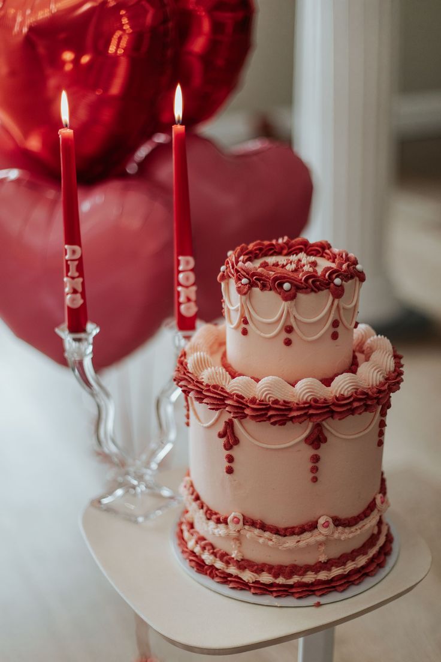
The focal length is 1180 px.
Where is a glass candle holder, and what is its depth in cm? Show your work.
Location: (129, 465)
Endpoints: (95, 324), (151, 517)
Size in the image = √((151 - 95)² + (517 - 324)²) = 201 px
Real size ≈ 21.2 cm
Depth = focal length · real size / size in the image = 1180 · 21.2 / 201 = 124.5 cm
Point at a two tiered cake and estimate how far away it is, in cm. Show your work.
Location: (287, 426)
Endpoints: (281, 595), (292, 240)
Size in the image = √((292 - 281)² + (595 - 240)²) = 355 px
Real size ≈ 32.4 cm
Depth = focal length · real size / size in the image = 1180 · 32.4 / 355 = 107.7 cm
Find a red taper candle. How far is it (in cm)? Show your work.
Location: (183, 228)
Endpoints: (178, 84), (184, 331)
Size in the image = √((184 - 178)² + (331 - 84)²) = 247 px
Real size ≈ 24.4 cm
Depth = focal length · real size / size in the image = 1180 · 24.4 / 247 = 116.6 cm
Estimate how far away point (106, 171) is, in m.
1.584
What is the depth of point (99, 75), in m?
1.427
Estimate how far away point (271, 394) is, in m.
1.031
